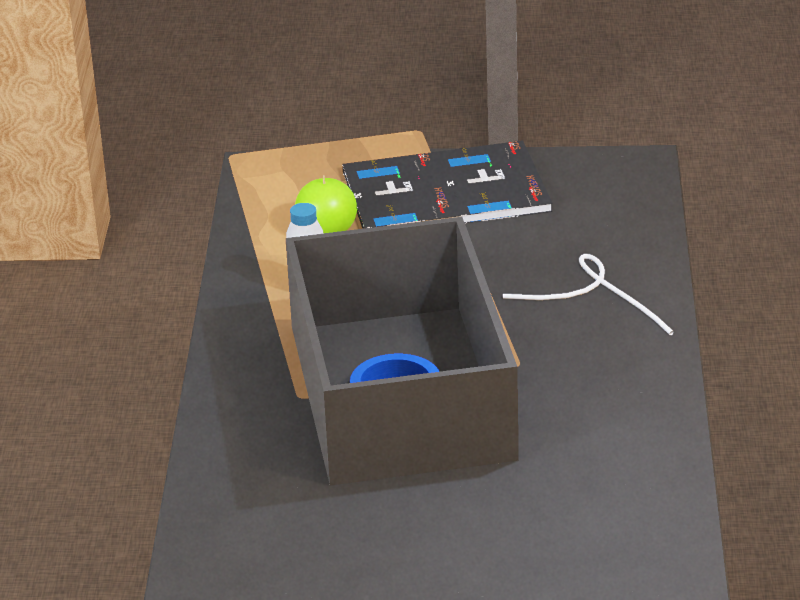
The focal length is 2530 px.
### From the spot at pixel [545, 132], how far is the spot at pixel [461, 587]?
1. 46.5 feet 2. 14.1 feet 3. 7.7 feet 4. 25.6 feet
3

### Is the separation between the book located at [448, 186] and the camera under 20 feet?
1. Yes 2. No
1

### distance from camera to the spot at pixel [618, 162]?
1. 5.1 feet 2. 10.3 feet 3. 21.1 feet
2

